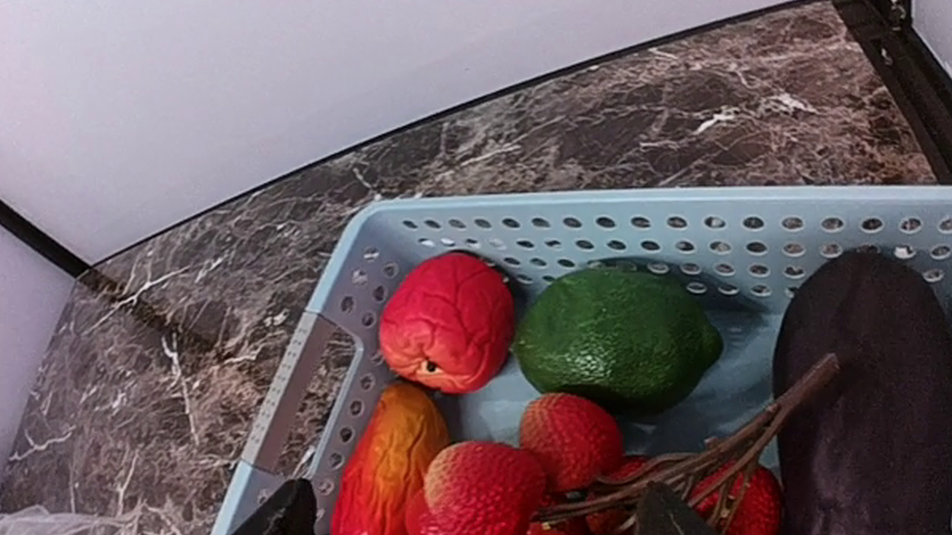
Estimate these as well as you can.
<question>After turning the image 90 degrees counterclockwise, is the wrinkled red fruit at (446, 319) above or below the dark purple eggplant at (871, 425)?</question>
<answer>below</answer>
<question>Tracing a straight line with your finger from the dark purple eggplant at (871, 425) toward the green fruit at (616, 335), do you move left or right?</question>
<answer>left</answer>
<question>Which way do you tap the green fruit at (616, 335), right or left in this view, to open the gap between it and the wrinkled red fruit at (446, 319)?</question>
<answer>right</answer>
